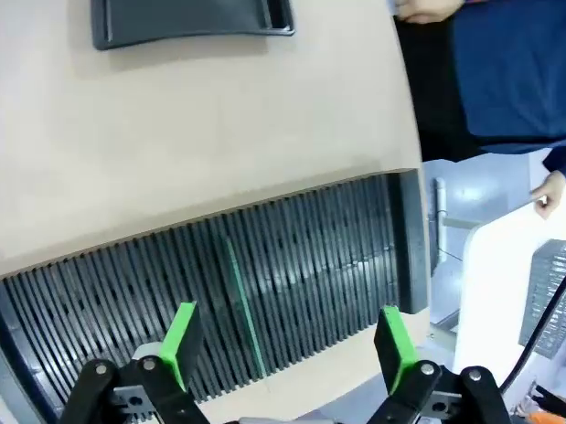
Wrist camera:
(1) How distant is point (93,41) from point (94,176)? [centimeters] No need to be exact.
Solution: 12 centimeters
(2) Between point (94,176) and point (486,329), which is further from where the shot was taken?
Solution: Point (486,329)
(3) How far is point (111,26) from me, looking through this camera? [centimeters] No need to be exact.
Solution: 24 centimeters
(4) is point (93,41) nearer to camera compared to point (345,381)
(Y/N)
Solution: Y
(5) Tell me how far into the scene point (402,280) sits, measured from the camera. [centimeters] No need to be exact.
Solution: 38 centimeters
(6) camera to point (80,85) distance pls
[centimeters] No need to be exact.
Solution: 23 centimeters
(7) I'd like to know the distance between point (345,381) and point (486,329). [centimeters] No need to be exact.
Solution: 42 centimeters
